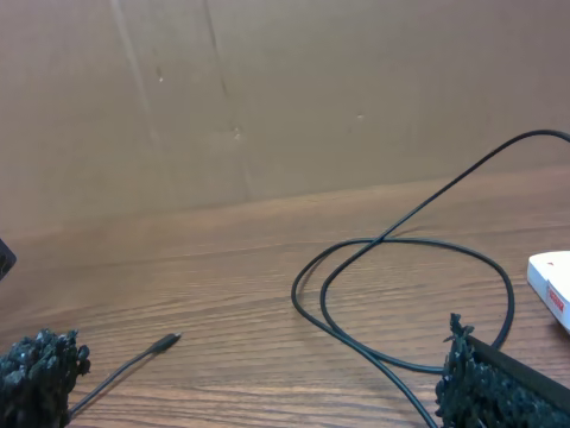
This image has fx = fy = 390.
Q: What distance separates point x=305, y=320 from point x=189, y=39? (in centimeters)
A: Between point x=305, y=320 and point x=189, y=39, the distance is 43.8 centimeters.
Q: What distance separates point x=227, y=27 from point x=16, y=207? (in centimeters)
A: Between point x=227, y=27 and point x=16, y=207, the distance is 54.7 centimeters.
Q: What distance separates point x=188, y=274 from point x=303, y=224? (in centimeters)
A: Between point x=188, y=274 and point x=303, y=224, the distance is 17.4 centimeters.
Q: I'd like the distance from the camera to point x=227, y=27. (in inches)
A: Along the camera's viewing axis, point x=227, y=27 is 21.6 inches out.
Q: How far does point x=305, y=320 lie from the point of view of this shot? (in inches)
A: Point x=305, y=320 is at a depth of 14.7 inches.
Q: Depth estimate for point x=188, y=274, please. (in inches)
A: The distance from the camera to point x=188, y=274 is 19.1 inches.
